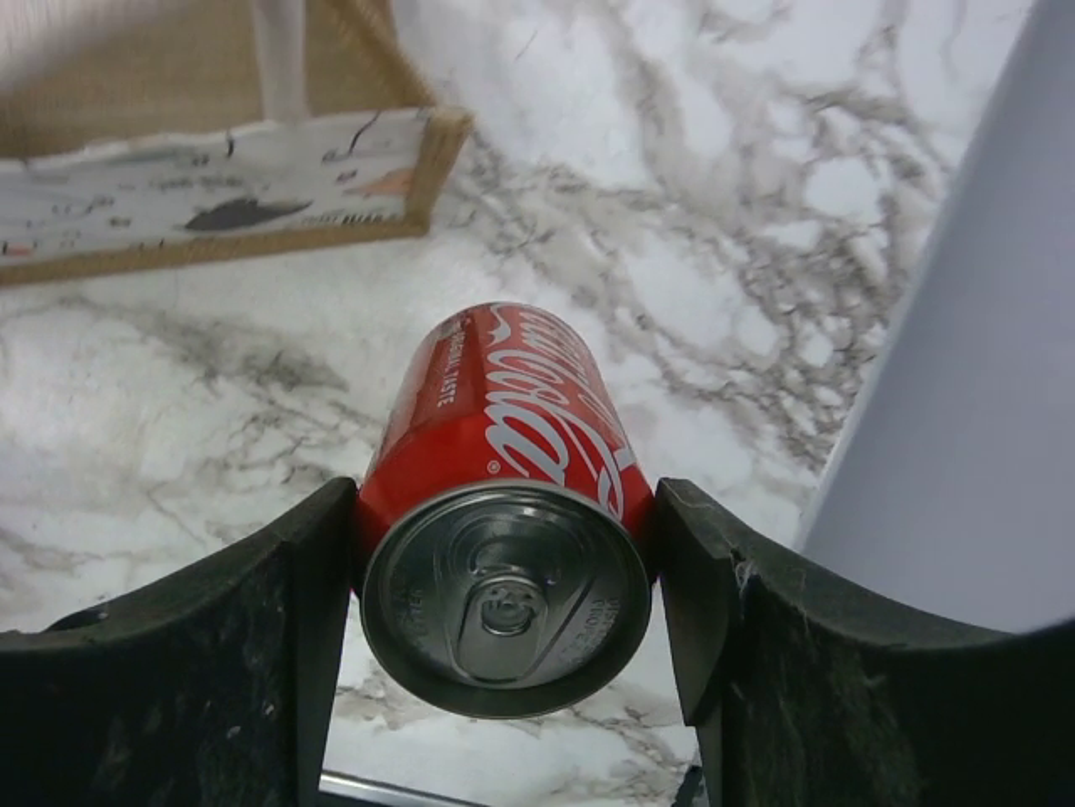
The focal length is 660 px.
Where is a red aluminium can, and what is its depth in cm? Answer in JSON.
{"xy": [506, 496], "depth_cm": 11.5}
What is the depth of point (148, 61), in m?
0.30
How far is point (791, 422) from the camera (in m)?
0.42
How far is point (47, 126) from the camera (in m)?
0.29
